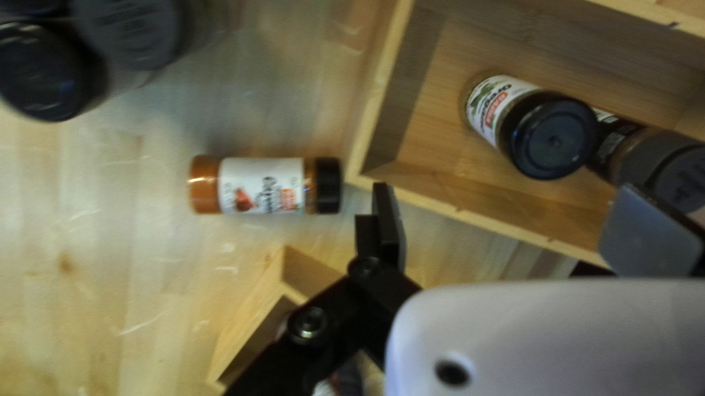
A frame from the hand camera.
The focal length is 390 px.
est. distance the black-lidded jar at <43, 73> to the point at <56, 229>	0.204 meters.
est. distance the point at <444, 332> to the point at <103, 296>	0.370 meters.
est. distance the point at <20, 74> to the point at <449, 264>	0.338 meters.
est. distance the point at <142, 21> to the point at <167, 263>	0.240 meters.
